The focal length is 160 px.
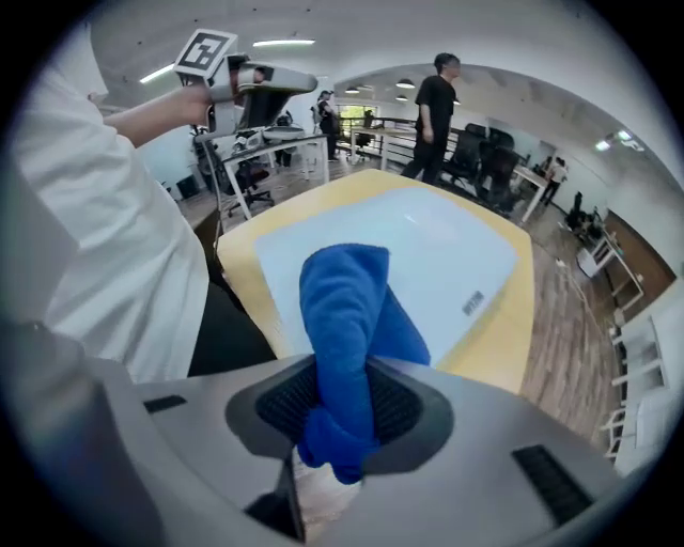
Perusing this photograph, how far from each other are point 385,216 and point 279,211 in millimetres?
286

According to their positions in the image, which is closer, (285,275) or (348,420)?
(348,420)

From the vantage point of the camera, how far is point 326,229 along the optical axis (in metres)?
0.21

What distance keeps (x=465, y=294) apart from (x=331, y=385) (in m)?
0.16

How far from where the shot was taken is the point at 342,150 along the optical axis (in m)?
4.08

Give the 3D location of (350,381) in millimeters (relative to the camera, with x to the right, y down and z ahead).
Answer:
(3, 63, 83)

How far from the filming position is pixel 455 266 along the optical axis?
169mm

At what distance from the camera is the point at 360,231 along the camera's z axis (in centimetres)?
21.1

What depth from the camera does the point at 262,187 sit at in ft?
8.11

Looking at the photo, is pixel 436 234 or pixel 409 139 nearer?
pixel 436 234

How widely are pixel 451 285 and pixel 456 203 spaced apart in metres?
0.36

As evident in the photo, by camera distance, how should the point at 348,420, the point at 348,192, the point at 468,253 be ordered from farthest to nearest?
the point at 348,192
the point at 468,253
the point at 348,420

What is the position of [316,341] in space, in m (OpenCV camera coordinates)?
(-0.017, 0.043, 0.096)

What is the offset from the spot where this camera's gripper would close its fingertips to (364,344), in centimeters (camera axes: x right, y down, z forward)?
(2.0, -0.9, -1.2)

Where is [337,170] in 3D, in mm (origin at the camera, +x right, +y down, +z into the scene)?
(-139, -2088, 2926)

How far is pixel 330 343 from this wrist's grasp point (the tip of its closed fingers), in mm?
18

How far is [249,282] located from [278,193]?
8.141 ft

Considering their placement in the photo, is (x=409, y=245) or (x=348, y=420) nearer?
(x=348, y=420)

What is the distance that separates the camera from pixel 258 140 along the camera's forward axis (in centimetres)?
129.6

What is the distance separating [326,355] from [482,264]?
21.0cm

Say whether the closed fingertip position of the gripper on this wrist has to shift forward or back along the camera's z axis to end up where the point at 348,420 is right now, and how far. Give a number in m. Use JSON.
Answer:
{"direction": "back", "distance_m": 0.027}

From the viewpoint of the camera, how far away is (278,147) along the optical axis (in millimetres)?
1399

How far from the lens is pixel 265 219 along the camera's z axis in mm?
363

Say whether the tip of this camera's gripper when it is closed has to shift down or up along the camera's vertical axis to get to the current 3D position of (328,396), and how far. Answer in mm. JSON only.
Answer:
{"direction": "down", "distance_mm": 23}

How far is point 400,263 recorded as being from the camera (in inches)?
6.98

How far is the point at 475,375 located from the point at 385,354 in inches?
5.68

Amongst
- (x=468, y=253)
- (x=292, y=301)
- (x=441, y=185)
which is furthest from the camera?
(x=441, y=185)
